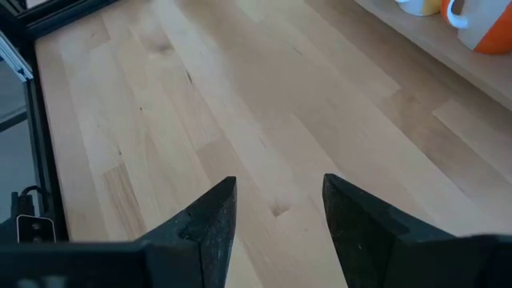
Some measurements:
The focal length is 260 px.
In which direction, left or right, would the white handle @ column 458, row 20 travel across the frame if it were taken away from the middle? right
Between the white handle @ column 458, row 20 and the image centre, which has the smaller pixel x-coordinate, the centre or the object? the centre
